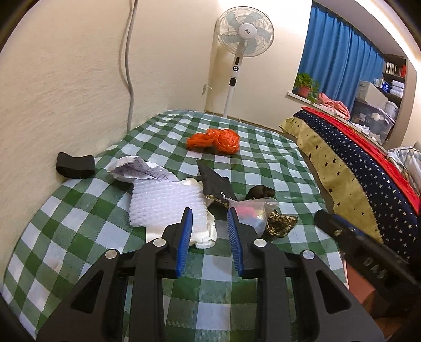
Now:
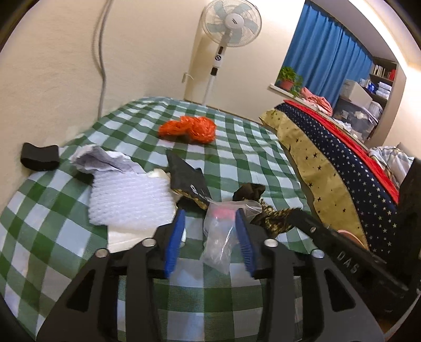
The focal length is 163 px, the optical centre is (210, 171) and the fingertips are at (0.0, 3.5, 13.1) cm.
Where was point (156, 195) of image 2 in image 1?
[191, 200]
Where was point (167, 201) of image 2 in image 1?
[201, 205]
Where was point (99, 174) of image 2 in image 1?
[138, 182]
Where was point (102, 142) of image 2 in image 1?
[135, 153]
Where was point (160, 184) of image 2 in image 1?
[193, 190]
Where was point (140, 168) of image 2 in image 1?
[174, 177]
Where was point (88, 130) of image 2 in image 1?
[119, 142]
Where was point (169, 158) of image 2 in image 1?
[200, 168]
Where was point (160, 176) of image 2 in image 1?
[193, 184]
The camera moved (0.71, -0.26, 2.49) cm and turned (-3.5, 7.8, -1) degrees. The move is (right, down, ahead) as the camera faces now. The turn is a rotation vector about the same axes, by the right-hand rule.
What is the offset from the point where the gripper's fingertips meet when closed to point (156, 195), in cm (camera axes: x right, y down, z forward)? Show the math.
Same point in image 1: (191, 200)
Lens distortion: too large to triangulate
Estimated depth ≈ 15.9 cm
Right of the camera ≈ -5.6 cm
Down from the camera ≈ 2.4 cm
From the fingertips = (right, down, depth) - fingertips = (-5.6, 2.4, 15.9) - (0.0, 3.5, 13.1) = (-5.6, -1.1, 2.8) cm
Between the fingers? no
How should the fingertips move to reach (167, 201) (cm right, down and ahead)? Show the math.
Same point in image 1: (201, 205)
Lens distortion: too large to triangulate
Estimated depth ≈ 16.1 cm
Right of the camera ≈ -4.4 cm
Down from the camera ≈ 3.0 cm
From the fingertips = (right, down, depth) - fingertips = (-4.4, 3.0, 16.1) - (0.0, 3.5, 13.1) = (-4.4, -0.5, 3.0) cm
Between the fingers? no
